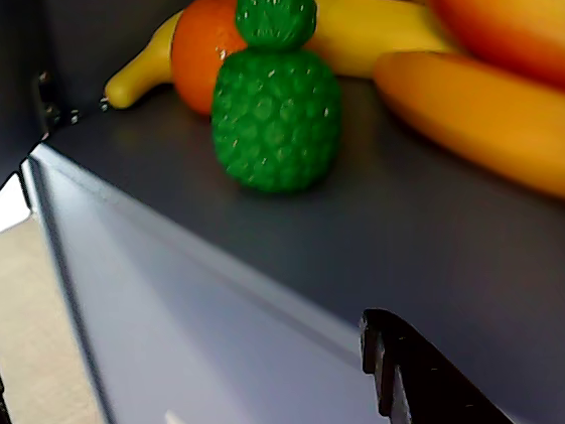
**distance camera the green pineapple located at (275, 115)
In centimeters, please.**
18.5 cm

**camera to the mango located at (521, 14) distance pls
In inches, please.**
7.2 in

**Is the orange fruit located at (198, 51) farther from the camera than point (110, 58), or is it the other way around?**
Point (110, 58)

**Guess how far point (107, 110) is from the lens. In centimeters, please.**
28.5 cm

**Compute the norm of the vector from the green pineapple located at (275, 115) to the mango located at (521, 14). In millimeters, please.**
76 mm

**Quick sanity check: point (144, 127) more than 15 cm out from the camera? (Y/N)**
Y

